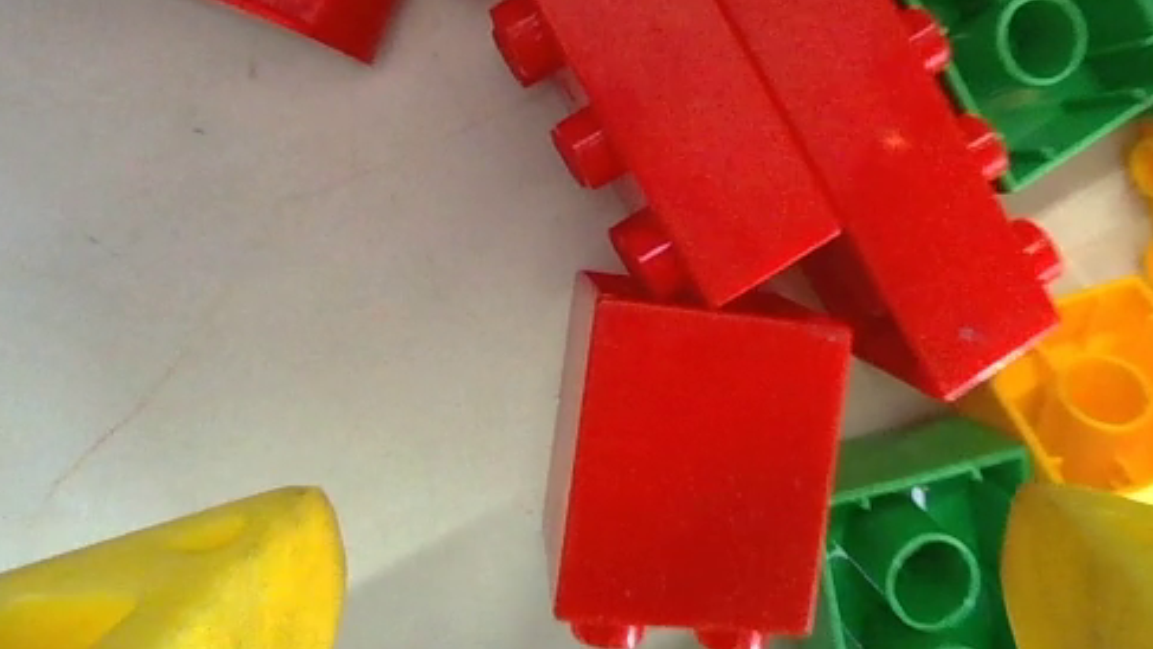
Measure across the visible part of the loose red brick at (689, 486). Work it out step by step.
Real size ≈ 3.8 cm
Endpoints: (670, 629), (713, 314)
Size in the image = sqrt((713 - 670)^2 + (629 - 314)^2) = 318 px
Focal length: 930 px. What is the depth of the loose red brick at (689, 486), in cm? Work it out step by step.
Depth = focal length * real size / size in the image = 930 * 3.8 / 318 = 11.1 cm
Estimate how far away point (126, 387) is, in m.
0.130
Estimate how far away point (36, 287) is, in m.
0.128
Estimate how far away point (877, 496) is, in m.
0.131
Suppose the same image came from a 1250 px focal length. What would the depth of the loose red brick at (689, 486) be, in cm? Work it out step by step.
Depth = focal length * real size / size in the image = 1250 * 3.8 / 318 = 14.9 cm
